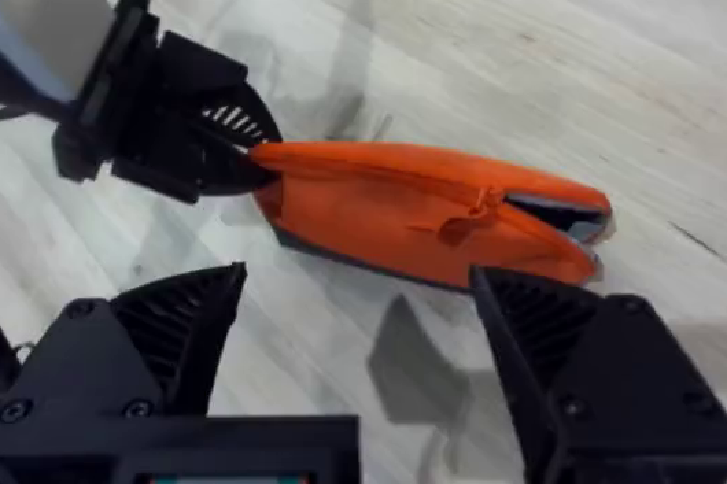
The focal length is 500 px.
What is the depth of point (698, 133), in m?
0.31
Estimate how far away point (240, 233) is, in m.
0.43
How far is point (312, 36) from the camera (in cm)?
43.6
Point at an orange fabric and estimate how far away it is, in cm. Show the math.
Position in the image: (397, 204)
Edges: (282, 179), (577, 246)
Apparent size = sqrt((577 - 282)^2 + (246 - 179)^2) = 303 px
Actual size ≈ 18.1 cm
Depth = focal length * actual size / apparent size = 500 * 18.1 / 303 = 29.9 cm
